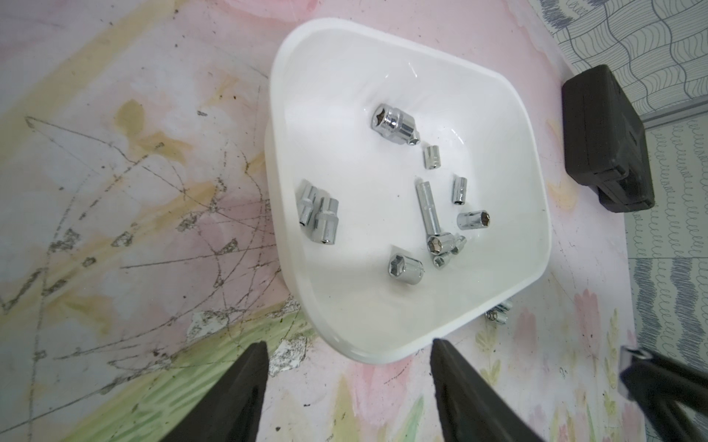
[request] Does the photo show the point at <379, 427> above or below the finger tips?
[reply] below
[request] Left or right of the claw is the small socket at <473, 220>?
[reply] right
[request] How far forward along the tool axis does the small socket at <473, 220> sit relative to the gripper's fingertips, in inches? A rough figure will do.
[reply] approximately 6 in
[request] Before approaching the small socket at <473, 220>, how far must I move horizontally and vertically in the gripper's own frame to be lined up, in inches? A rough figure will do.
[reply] right: 5 in and down: 1 in
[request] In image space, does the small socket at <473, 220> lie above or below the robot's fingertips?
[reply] above
